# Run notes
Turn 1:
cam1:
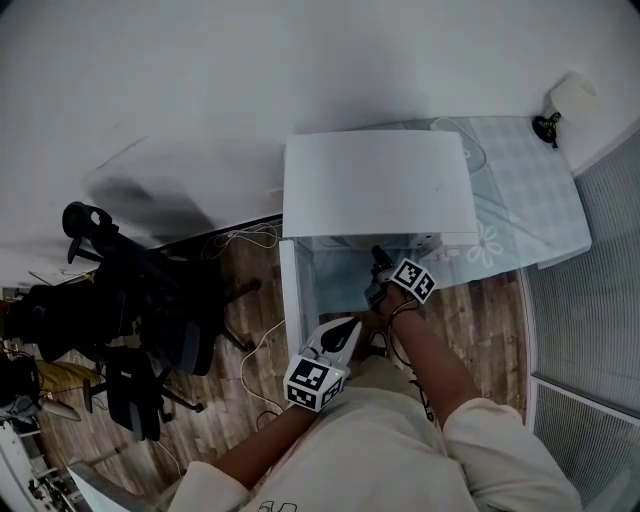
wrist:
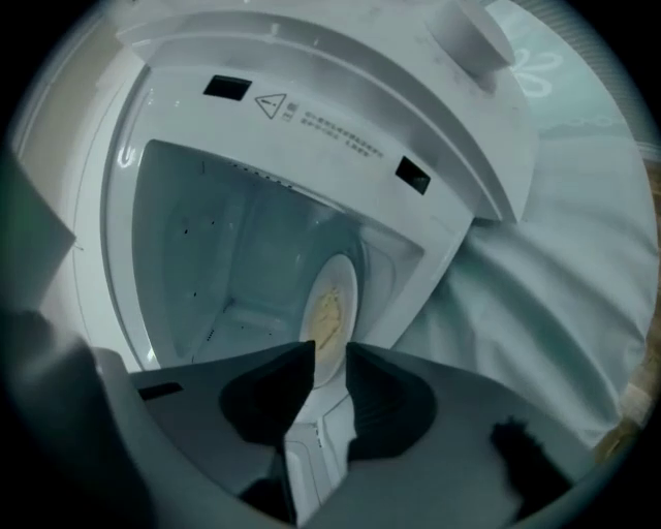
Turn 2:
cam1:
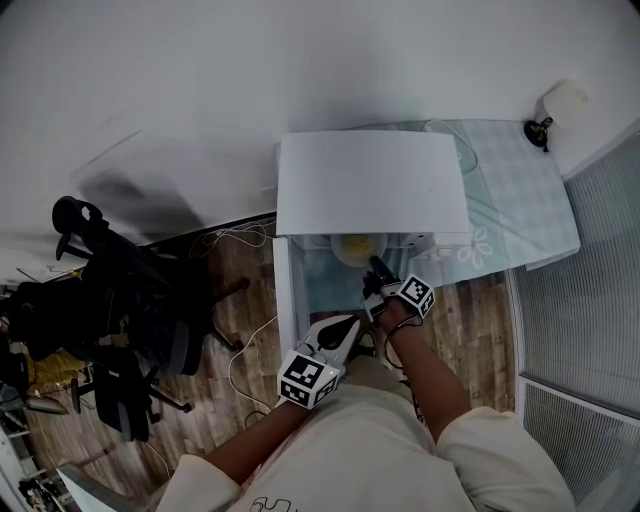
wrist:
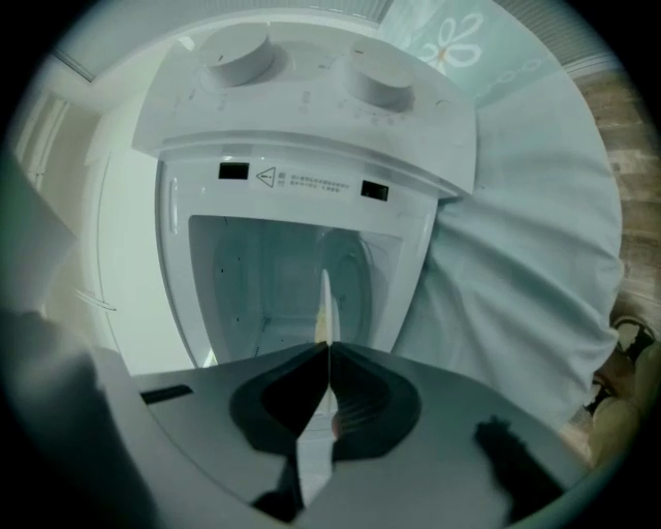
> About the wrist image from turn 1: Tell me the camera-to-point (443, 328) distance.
0.101 m
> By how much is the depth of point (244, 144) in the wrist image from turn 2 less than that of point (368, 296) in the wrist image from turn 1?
0.066 m
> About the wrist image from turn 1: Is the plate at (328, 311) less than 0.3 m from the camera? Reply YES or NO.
YES
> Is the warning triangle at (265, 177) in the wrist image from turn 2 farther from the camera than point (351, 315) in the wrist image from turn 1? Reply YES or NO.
NO
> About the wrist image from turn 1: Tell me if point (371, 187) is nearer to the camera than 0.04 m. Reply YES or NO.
NO
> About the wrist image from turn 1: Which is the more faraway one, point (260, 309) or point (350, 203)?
Point (260, 309)
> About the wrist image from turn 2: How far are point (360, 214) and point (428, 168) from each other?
0.059 m
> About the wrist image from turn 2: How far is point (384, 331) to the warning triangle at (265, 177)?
0.183 m
